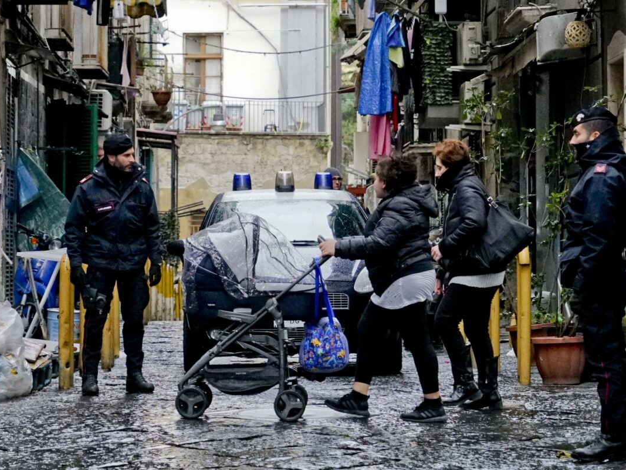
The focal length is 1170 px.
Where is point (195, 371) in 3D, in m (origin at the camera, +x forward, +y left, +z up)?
(7.54, 0.76, -0.88)

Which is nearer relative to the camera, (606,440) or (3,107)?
(606,440)

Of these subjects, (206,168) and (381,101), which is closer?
(381,101)

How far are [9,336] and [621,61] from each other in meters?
6.59

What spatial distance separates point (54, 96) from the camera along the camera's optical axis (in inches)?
763

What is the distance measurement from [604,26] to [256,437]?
7212 mm

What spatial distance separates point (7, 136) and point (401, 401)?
7.94 meters

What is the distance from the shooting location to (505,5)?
57.6 feet

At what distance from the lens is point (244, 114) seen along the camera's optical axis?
41238 millimetres

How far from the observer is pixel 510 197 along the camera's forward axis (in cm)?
1702

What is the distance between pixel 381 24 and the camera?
2057 centimetres

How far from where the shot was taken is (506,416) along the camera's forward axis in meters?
7.58

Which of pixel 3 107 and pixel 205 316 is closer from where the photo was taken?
pixel 205 316

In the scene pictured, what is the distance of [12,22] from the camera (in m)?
14.7

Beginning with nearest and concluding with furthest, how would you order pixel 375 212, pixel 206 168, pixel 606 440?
1. pixel 606 440
2. pixel 375 212
3. pixel 206 168

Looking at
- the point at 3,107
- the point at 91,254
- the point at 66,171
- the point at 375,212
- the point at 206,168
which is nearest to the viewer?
the point at 375,212

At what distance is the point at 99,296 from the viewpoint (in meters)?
8.77

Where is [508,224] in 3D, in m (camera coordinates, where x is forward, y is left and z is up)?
(7.97, -1.33, 0.07)

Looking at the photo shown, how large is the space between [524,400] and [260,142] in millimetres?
31750

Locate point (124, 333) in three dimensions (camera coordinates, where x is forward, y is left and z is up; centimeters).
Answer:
(896, 144, -76)

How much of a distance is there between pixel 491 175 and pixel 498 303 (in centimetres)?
712

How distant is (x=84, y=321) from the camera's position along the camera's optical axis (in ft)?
32.2

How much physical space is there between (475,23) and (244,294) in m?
11.5
